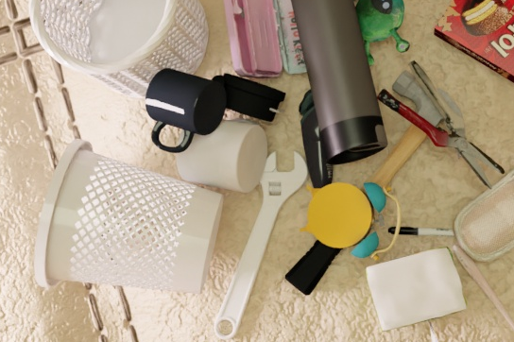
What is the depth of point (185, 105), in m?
1.077
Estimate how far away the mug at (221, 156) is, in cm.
116.8
